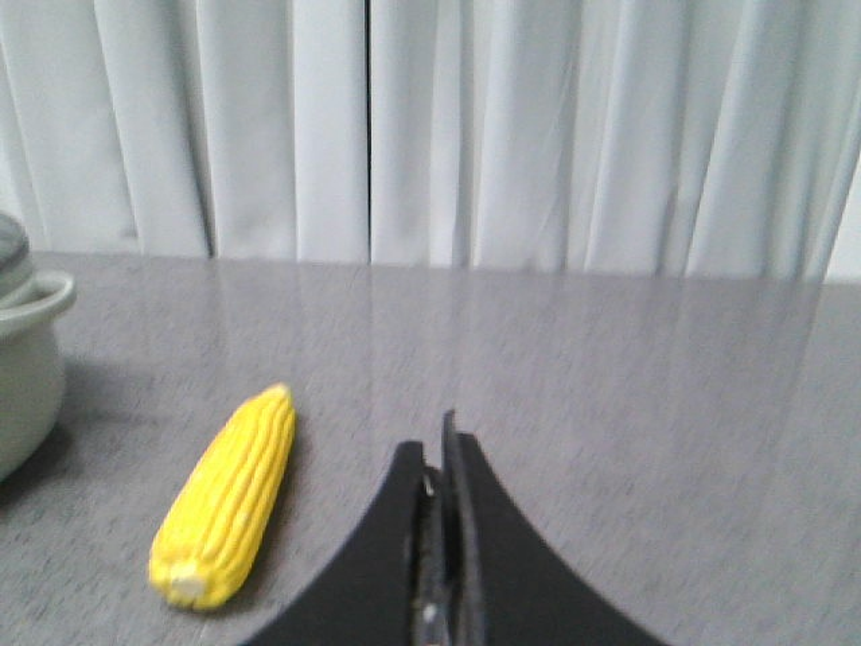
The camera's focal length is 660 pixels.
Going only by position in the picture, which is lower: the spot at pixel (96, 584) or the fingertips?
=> The spot at pixel (96, 584).
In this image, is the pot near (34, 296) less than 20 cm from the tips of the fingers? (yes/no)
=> No.
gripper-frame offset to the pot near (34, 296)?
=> 24.5 cm to the left; 6.7 cm down; 28.6 cm forward.
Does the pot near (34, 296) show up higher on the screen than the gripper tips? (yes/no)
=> Yes.
